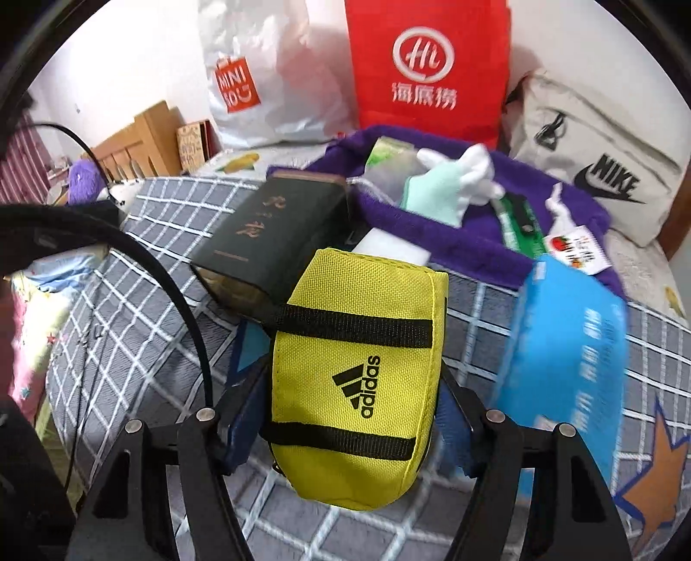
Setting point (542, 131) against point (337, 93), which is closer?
point (542, 131)

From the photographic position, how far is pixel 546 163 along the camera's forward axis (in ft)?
0.840

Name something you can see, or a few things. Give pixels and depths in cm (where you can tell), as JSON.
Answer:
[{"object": "yellow pouch", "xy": [359, 388], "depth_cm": 9.3}, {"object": "box", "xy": [272, 241], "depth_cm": 16.4}, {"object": "purple cloth", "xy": [474, 241], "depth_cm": 18.6}, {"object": "red bag", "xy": [428, 69]}, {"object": "blue pack", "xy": [565, 363], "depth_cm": 10.3}]

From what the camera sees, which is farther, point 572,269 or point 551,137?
point 551,137

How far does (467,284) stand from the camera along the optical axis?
20.8cm

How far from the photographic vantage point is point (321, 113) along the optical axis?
1.149ft

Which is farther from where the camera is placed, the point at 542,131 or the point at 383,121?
the point at 383,121

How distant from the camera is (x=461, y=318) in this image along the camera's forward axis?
0.627 feet

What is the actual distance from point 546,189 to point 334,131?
33.9 cm

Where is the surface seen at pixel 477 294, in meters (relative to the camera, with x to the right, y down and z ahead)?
(0.104, 0.001, 0.201)

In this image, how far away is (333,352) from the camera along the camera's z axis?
97 millimetres

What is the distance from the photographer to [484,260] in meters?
0.190

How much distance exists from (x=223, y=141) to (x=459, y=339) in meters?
0.534

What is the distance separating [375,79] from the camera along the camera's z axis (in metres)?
0.301

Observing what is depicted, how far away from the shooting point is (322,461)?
87 millimetres

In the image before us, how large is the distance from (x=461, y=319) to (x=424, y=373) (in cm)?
11.3

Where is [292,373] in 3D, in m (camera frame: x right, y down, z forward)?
(-0.022, 0.030, 0.096)

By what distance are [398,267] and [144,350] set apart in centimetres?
22.6
